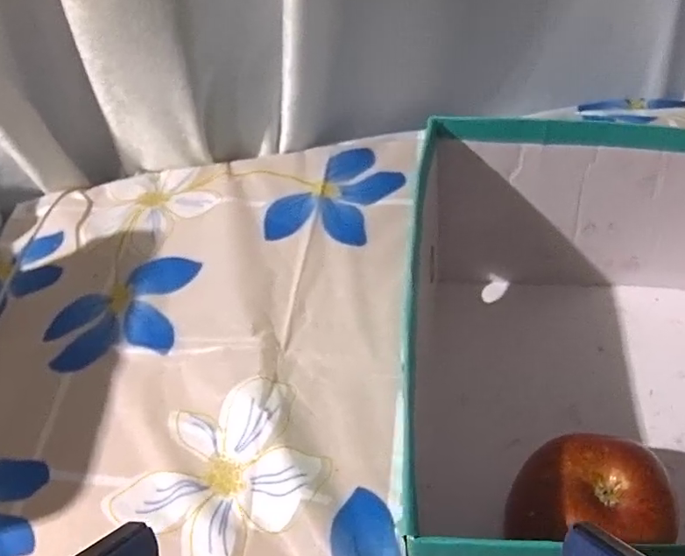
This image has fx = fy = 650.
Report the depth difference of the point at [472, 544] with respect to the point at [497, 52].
-313 millimetres
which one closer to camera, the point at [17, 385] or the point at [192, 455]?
The point at [192, 455]
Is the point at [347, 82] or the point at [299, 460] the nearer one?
The point at [299, 460]
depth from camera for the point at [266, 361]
341 millimetres
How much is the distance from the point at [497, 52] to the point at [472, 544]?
404 millimetres
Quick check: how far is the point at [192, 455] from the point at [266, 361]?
64 millimetres
